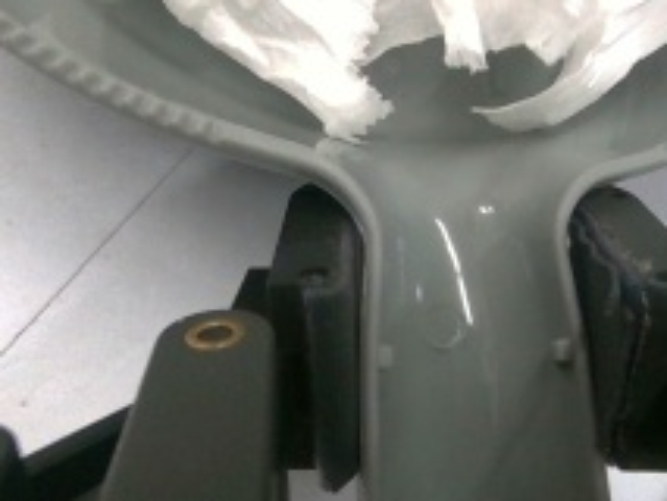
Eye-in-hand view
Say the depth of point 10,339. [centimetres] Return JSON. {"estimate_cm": 10.8}
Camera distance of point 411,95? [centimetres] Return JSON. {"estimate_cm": 11.0}
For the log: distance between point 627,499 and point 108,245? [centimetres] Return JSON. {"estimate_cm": 9.6}
